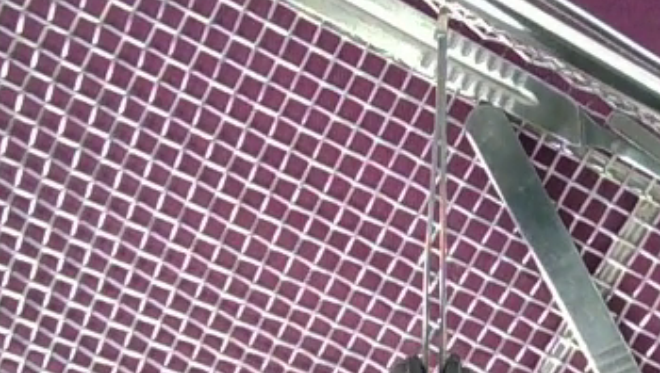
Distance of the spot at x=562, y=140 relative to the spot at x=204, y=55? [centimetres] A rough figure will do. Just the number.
8
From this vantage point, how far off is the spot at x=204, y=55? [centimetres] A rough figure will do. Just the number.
18
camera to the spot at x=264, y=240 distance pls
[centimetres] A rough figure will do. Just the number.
18
